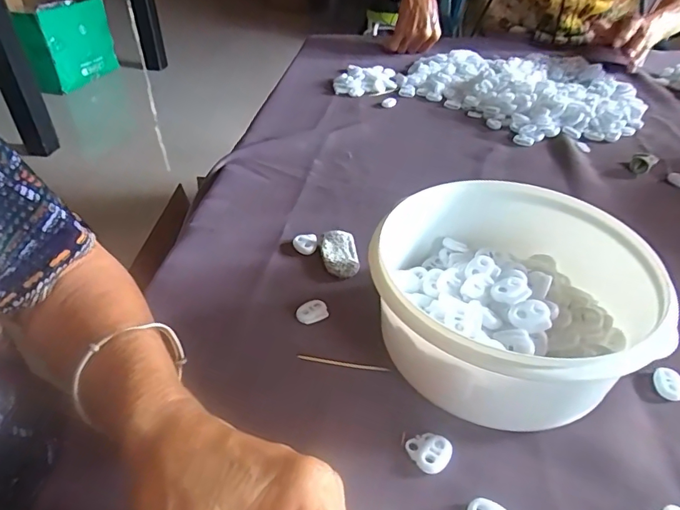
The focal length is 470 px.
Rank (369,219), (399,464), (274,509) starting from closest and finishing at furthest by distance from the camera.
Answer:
(274,509) < (399,464) < (369,219)

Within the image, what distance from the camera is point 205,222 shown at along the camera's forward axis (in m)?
0.414

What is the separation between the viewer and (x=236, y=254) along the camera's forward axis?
38.6cm

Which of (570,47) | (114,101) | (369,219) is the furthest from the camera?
(114,101)

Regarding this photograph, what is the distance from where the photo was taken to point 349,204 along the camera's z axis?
0.445 meters

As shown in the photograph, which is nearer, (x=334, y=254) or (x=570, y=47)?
(x=334, y=254)

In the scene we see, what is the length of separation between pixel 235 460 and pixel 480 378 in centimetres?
12.4

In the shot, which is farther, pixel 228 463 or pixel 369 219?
pixel 369 219

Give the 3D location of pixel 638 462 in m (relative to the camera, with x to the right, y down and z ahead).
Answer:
(0.160, 0.111, 0.254)

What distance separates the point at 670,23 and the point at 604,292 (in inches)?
28.04

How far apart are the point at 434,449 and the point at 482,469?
0.086ft

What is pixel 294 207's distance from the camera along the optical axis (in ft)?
1.443

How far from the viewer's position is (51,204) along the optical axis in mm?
259

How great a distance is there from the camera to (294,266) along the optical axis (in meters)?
0.379

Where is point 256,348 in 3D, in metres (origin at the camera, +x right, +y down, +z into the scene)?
(-0.056, 0.063, 0.319)

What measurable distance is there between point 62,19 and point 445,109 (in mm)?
1773

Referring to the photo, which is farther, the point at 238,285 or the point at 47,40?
the point at 47,40

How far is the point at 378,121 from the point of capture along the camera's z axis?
0.601 meters

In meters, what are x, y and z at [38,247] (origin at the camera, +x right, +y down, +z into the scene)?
(-0.168, -0.004, 0.263)

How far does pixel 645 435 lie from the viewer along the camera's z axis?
0.874 ft

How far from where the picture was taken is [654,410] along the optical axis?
0.280m

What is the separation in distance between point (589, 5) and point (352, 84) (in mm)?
438

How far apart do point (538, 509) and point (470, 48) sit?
27.86 inches
